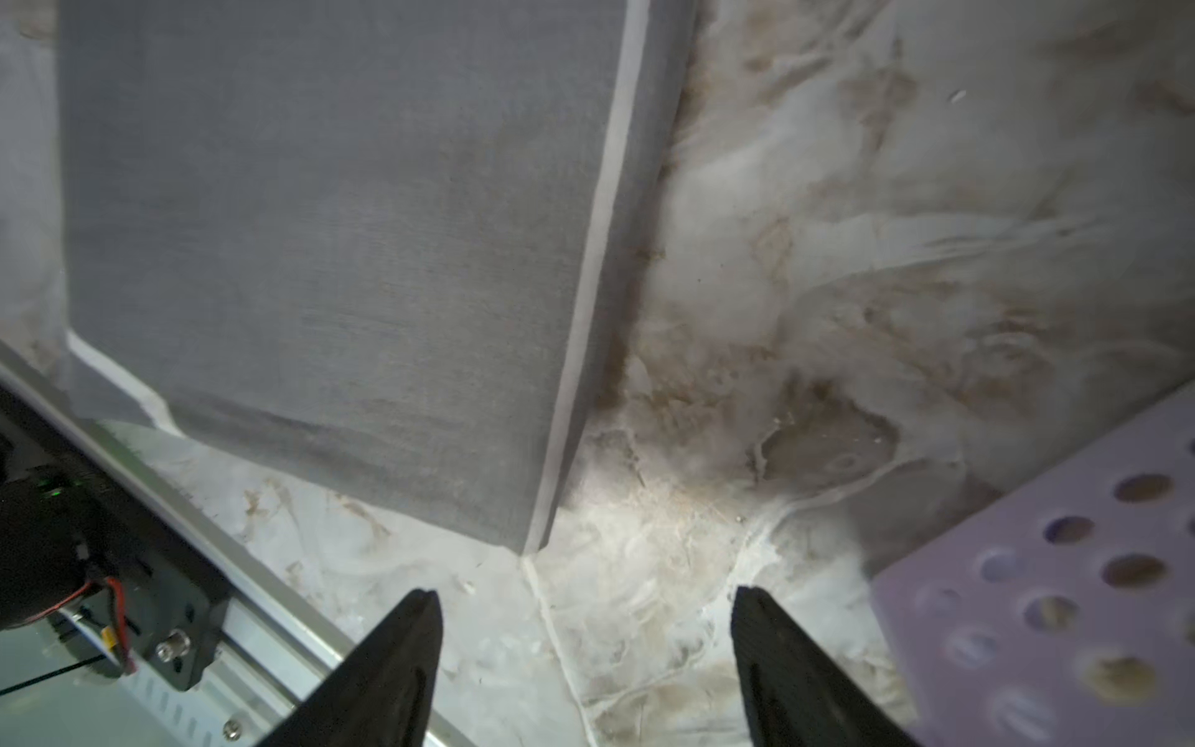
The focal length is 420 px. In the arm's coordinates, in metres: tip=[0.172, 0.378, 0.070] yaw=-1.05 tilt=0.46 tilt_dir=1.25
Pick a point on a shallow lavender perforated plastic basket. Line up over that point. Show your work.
Shallow lavender perforated plastic basket: at (1035, 615)
Spot straight below the gripper: (638, 513)
Offset right in the picture ~ 0.089 m
Offset up in the picture ~ 0.005 m, after correcting for the viewing angle (in raw pixels, the point is below the landing spot)
Picture right, in the arm's axes = (cos(yaw), sin(yaw)) = (cos(-1.05), sin(-1.05)) = (0.498, -0.867)
Picture up, in the arm's axes = (-sin(yaw), cos(yaw)) = (0.867, 0.498)
Move = offset right * picture right + offset up * picture up = 0.089 * (0.498, -0.867) + 0.005 * (0.867, 0.498) = (0.049, -0.075) m
Target = tip + move = (0.172, 0.378) + (0.049, -0.075) = (0.221, 0.303) m
Length of the move = sqrt(0.049**2 + (-0.075)**2) = 0.090 m
Lined up already (within 0.02 m)? 0.090 >= 0.02, so no
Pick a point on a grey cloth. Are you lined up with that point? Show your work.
Grey cloth: at (330, 169)
Spot straight below the gripper: (638, 513)
Offset right in the picture ~ -0.079 m
Offset up in the picture ~ 0.099 m
Picture right, in the arm's axes = (cos(yaw), sin(yaw)) = (cos(-1.05), sin(-1.05)) = (0.498, -0.867)
Picture up, in the arm's axes = (-sin(yaw), cos(yaw)) = (0.867, 0.498)
Move = offset right * picture right + offset up * picture up = -0.079 * (0.498, -0.867) + 0.099 * (0.867, 0.498) = (0.046, 0.118) m
Target = tip + move = (0.172, 0.378) + (0.046, 0.118) = (0.218, 0.496) m
Length of the move = sqrt(0.046**2 + 0.118**2) = 0.127 m
Lined up (within 0.02 m)? 0.127 >= 0.02, so no
